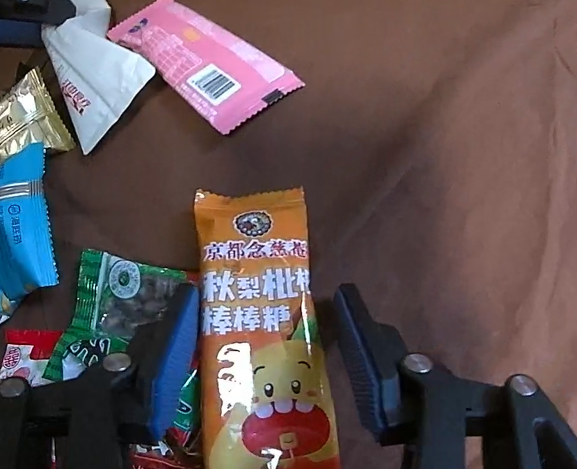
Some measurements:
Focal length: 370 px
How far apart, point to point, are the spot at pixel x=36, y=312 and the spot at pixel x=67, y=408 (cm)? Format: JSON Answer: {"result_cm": 10.8}
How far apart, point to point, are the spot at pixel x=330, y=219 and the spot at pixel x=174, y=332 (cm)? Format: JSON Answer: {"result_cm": 7.3}
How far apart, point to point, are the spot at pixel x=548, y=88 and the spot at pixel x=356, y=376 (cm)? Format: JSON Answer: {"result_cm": 16.0}
